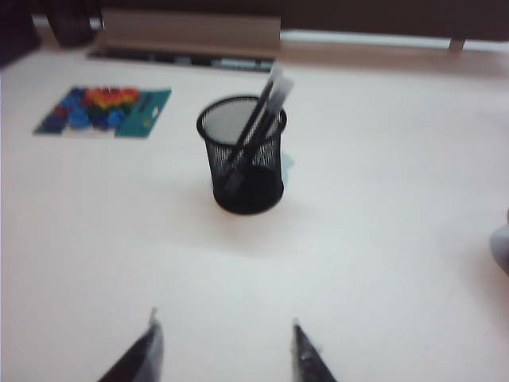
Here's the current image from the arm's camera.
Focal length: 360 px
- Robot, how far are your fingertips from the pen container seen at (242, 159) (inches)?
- About 10.3 inches.
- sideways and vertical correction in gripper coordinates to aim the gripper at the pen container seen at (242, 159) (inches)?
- Left by 0.5 inches / down by 3.0 inches.
